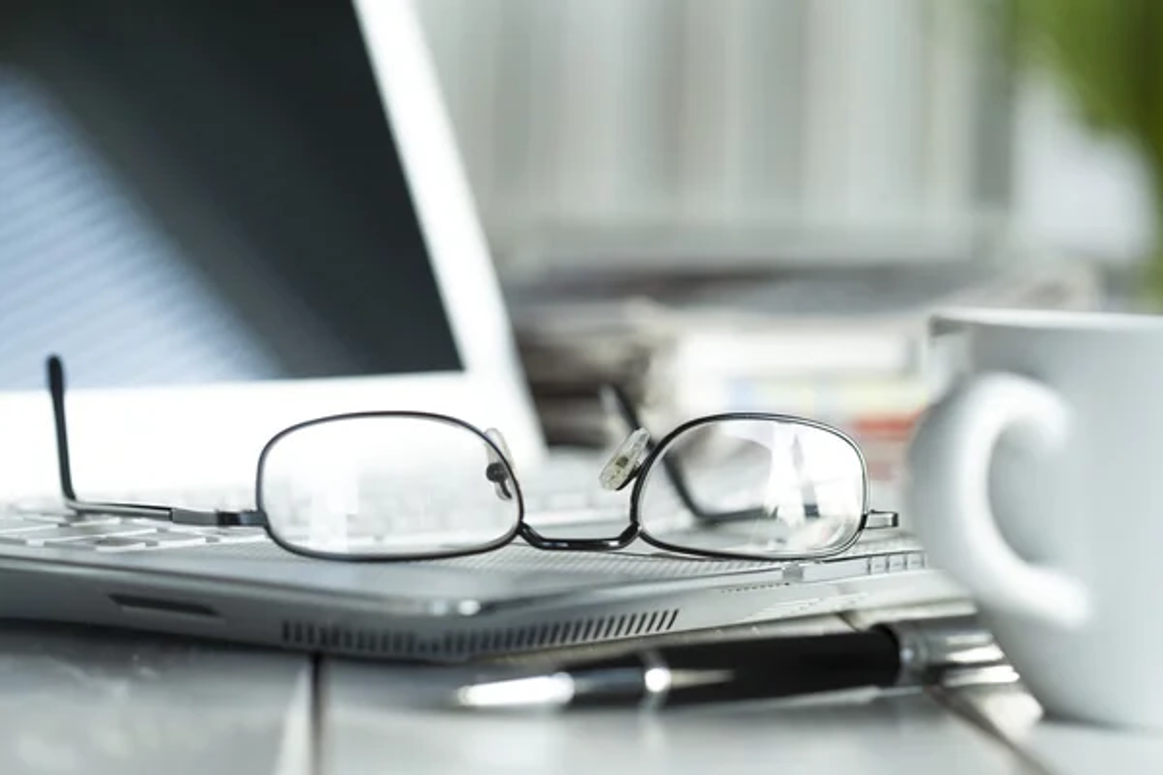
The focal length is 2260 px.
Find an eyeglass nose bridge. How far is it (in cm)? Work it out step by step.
Position in the image: (580, 543)
Opposite edges: (522, 537), (636, 537)
Size in pixels = 636 - 522 = 114 px
Actual size ≈ 2.3 cm
Depth = focal length × actual size / size in pixels = 2260 × 2.3 / 114 = 45.6 cm
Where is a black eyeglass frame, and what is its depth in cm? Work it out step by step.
Position in the image: (512, 479)
Opposite edges: (59, 473), (896, 514)
Size in pixels = √((896 - 59)² + (514 - 473)²) = 838 px
Actual size ≈ 17.4 cm
Depth = focal length × actual size / size in pixels = 2260 × 17.4 / 838 = 46.9 cm
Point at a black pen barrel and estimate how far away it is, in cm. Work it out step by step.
Position in the image: (782, 667)
Opposite edges: (671, 677), (898, 655)
Size in pixels = √((898 - 671)² + (677 - 655)²) = 228 px
Actual size ≈ 4.4 cm
Depth = focal length × actual size / size in pixels = 2260 × 4.4 / 228 = 43.6 cm
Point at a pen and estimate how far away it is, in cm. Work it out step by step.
Position in the image: (749, 667)
Opposite edges: (454, 698), (993, 644)
Size in pixels = √((993 - 454)² + (698 - 644)²) = 542 px
Actual size ≈ 10.4 cm
Depth = focal length × actual size / size in pixels = 2260 × 10.4 / 542 = 43.4 cm
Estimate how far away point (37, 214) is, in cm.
60.0
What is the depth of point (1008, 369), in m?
0.416
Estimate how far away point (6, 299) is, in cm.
58.5
